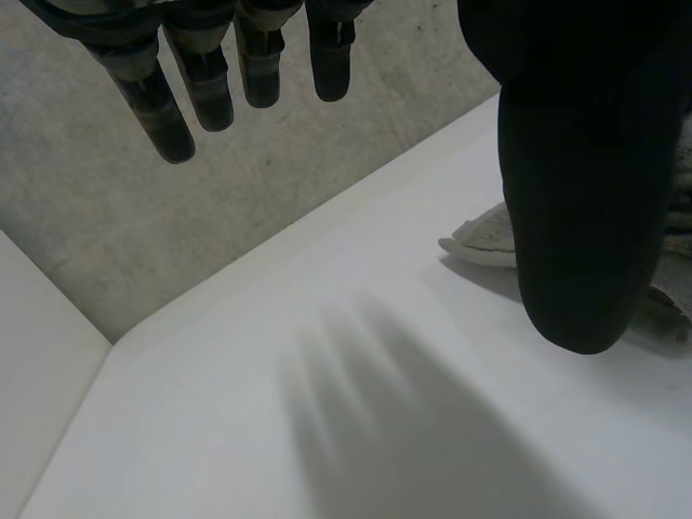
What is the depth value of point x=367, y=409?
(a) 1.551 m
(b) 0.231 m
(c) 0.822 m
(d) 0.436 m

(b) 0.231 m

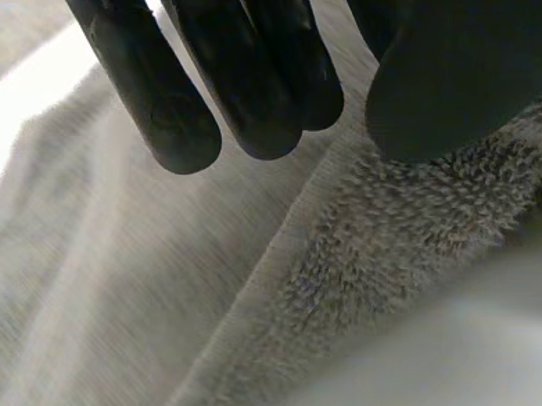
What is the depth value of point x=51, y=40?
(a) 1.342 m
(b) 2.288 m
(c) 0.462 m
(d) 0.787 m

(d) 0.787 m

